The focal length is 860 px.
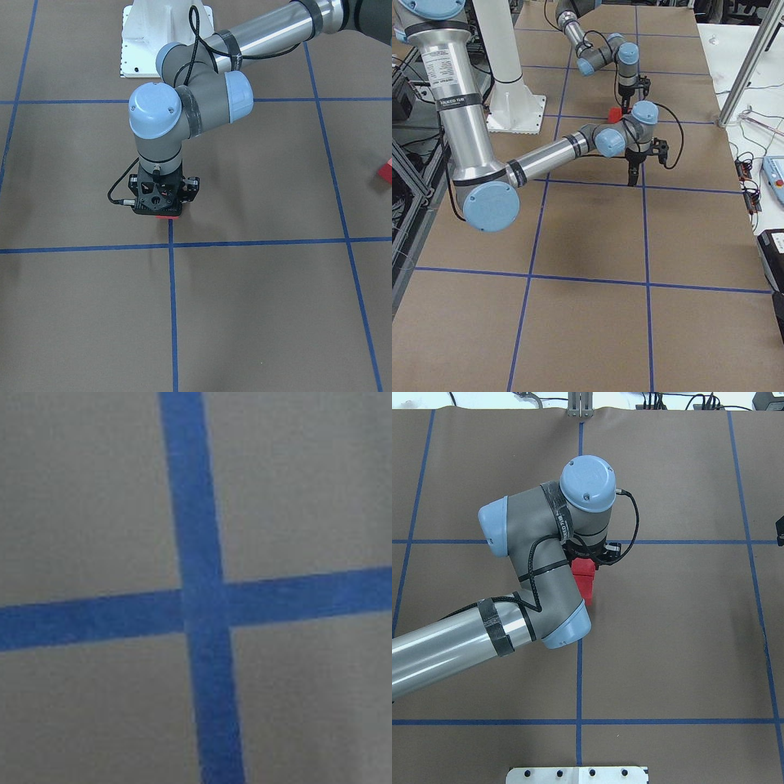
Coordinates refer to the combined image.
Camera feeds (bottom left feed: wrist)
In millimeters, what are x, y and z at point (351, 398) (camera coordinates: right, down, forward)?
(36, -44, 200)

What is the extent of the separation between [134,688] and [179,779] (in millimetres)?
23

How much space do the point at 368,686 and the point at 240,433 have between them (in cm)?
6.6

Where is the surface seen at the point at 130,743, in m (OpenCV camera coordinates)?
(-0.015, 0.036, 0.200)

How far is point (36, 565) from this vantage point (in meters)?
0.203

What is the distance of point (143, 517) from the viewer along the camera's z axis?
0.661 feet

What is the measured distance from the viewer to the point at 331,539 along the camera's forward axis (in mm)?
199

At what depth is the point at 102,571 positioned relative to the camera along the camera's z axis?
202 millimetres

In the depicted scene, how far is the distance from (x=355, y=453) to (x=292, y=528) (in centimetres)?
2.3

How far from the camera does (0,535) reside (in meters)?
0.203

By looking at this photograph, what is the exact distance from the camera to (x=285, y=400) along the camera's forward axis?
200mm

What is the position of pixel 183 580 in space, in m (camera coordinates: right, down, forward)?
(-0.003, -0.002, 0.201)

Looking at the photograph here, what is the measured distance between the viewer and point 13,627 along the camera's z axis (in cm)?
20.3

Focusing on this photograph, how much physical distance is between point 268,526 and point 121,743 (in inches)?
2.39

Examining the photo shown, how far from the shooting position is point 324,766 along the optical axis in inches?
7.79

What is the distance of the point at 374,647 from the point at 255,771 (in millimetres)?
40

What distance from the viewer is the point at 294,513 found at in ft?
0.655

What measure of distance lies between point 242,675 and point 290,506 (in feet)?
0.134
